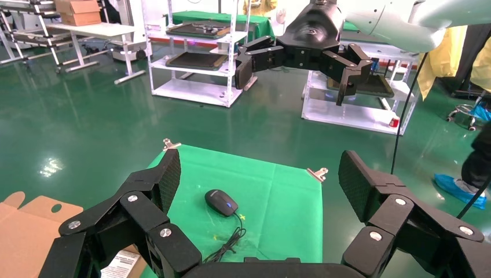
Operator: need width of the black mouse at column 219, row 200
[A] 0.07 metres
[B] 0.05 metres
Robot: [B]
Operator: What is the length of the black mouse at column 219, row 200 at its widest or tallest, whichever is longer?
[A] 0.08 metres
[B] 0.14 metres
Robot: [A]
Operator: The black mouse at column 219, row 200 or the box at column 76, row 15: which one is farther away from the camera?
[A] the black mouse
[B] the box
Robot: [B]
